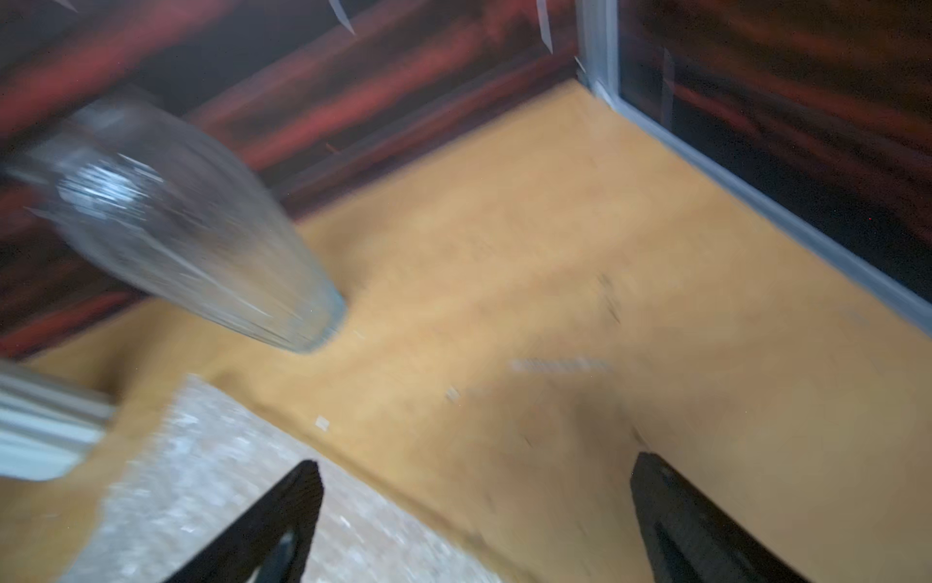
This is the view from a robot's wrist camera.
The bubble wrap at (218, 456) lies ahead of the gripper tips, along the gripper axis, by 5 in.
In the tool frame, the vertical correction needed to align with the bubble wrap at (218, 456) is 6 in down.
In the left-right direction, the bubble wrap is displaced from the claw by 8 in left.
